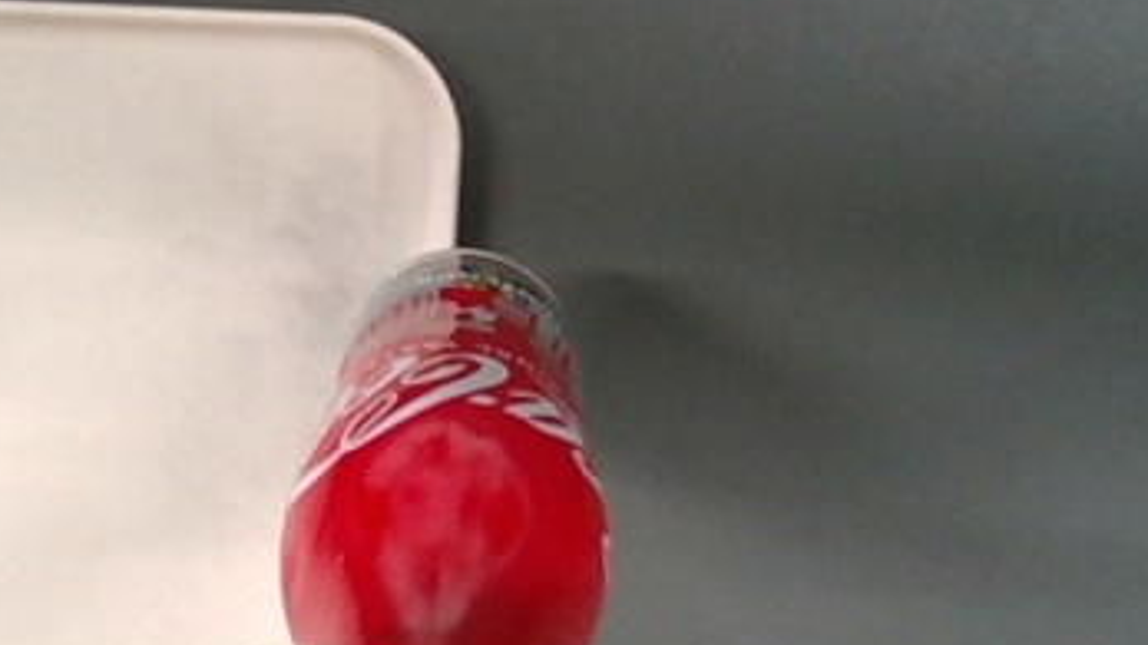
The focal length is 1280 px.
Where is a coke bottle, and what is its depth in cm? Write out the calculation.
Position in the image: (441, 507)
Edge pixels: (292, 638), (593, 638)
Span in pixels = 593 - 292 = 301 px
Actual span ≈ 3.9 cm
Depth = focal length · actual span / span in pixels = 1280 · 3.9 / 301 = 16.6 cm
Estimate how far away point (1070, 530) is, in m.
0.351
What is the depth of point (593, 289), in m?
0.352
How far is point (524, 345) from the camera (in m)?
0.216
